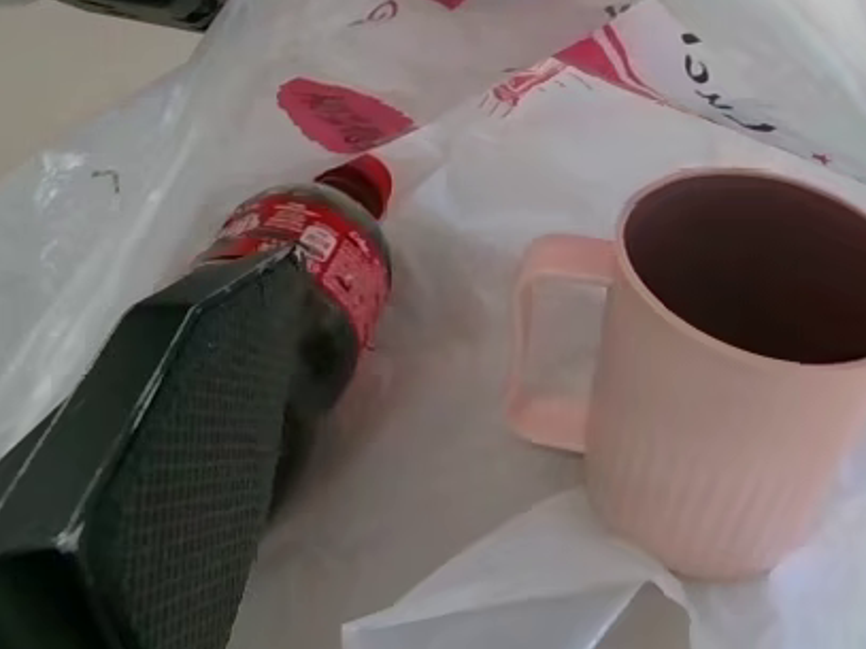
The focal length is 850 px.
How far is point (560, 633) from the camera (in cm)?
20.8
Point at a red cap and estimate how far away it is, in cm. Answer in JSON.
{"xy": [364, 177], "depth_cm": 32.2}
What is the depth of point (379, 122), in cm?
14.5
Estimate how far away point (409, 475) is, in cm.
24.4
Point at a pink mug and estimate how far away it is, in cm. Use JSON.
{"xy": [767, 415], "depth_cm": 18.3}
